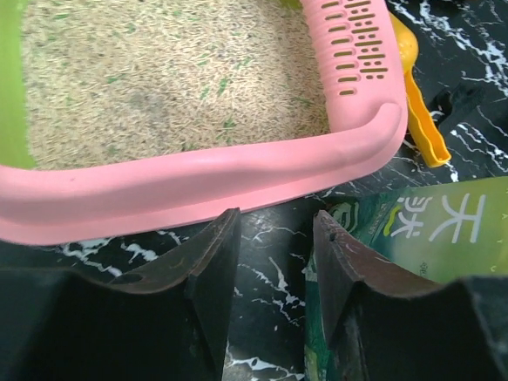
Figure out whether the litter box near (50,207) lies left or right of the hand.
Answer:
left
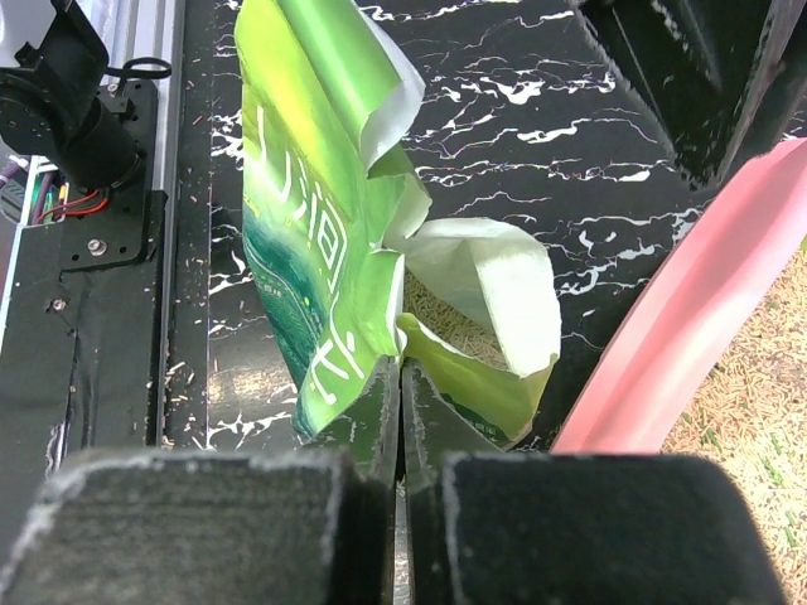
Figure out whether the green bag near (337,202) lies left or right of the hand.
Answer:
left
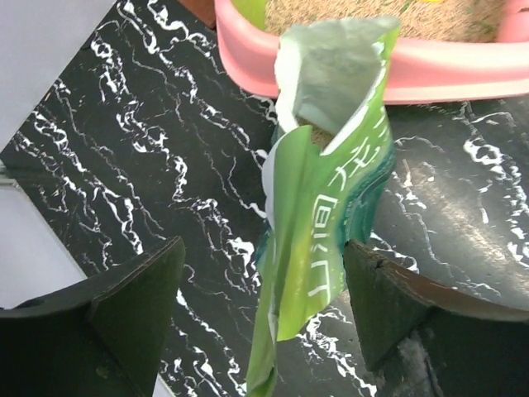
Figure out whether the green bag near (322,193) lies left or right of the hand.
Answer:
right
